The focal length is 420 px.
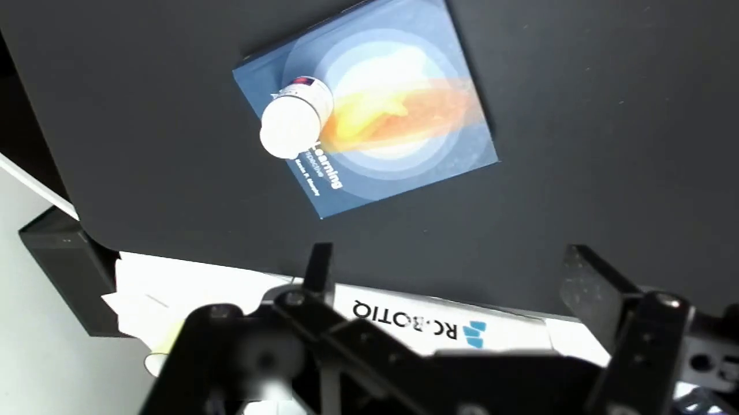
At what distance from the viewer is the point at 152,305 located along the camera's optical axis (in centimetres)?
78.4

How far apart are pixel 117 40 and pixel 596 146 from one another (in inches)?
23.04

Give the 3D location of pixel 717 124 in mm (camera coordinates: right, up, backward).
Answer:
(381, 94, -467)

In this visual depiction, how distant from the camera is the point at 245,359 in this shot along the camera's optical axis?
4.31 inches

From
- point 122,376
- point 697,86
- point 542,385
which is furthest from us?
point 122,376

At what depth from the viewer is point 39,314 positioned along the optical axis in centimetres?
115.9

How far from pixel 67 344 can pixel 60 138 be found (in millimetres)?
933

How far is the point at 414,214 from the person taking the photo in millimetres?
590

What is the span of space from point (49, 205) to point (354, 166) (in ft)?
3.472

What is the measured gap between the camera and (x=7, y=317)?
1.078m

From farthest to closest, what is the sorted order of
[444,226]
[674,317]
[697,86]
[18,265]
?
[18,265] → [444,226] → [697,86] → [674,317]

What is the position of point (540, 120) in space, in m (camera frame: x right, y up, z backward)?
(0.195, 0.104, -0.492)

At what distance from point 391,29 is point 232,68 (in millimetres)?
207

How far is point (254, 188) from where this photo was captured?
1.978ft

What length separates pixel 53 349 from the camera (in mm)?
1207

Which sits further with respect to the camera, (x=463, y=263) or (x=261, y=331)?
(x=463, y=263)

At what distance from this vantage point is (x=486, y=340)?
0.665m

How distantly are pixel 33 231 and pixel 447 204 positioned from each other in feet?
3.573

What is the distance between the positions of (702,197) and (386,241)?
0.402m

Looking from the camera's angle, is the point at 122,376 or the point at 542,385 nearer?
the point at 542,385

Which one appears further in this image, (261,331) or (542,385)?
(261,331)

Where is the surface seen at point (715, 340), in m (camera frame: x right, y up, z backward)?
(0.089, -0.034, -0.110)

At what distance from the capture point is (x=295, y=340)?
4.19 inches
